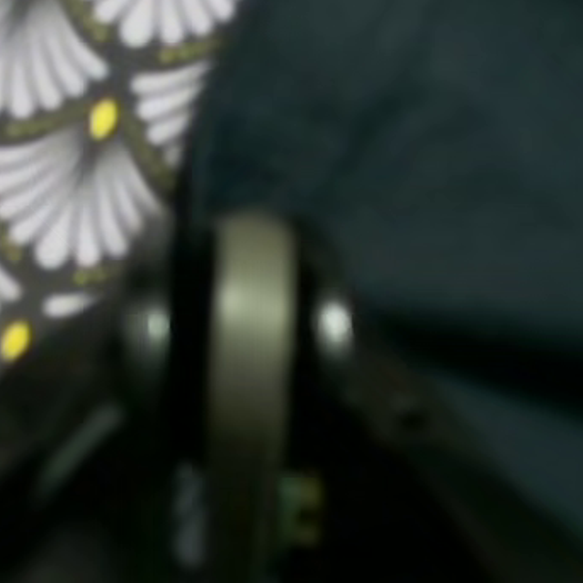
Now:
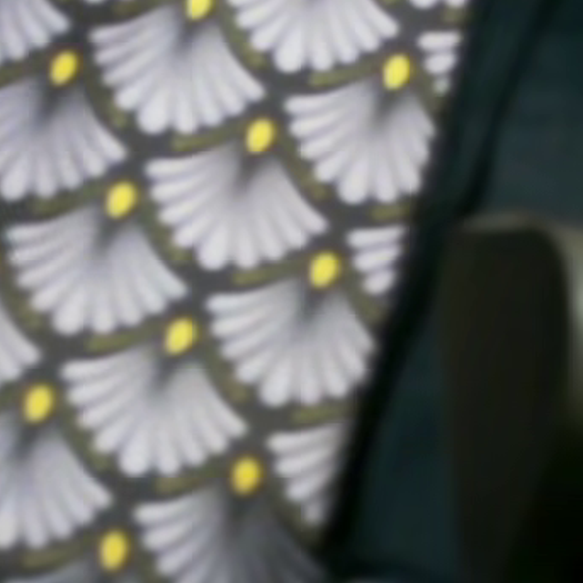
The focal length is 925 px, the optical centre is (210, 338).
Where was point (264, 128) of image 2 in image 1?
[108, 110]
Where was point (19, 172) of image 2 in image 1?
out of view
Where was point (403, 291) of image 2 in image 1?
hidden
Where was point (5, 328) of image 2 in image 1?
out of view
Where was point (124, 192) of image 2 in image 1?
out of view
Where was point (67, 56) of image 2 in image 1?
out of view
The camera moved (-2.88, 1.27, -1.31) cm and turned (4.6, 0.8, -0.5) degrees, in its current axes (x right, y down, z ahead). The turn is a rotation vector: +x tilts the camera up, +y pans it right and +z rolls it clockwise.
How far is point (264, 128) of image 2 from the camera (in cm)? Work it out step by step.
Match in image 1: (108, 110)
Lens distortion: small
Corrected for the turn = (108, 110) rotated by (-4.6, -0.8, 0.5) degrees = (98, 186)
Parallax in x = 98 - 264 = -166 px
Pixels from centre = 98 - 210 = -112 px
Depth = (focal length * move right - pixels from centre * move ahead) / parallax = (925 * (-2.88) - (-112) * (-1.31)) / (-166) = (-2664 - 146.72) / (-166) = -2810.72 / (-166) = 16.9 cm
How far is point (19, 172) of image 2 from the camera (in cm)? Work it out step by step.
Match in image 1: out of view, so can't triangulate
Estimated depth ~ 16.6 cm
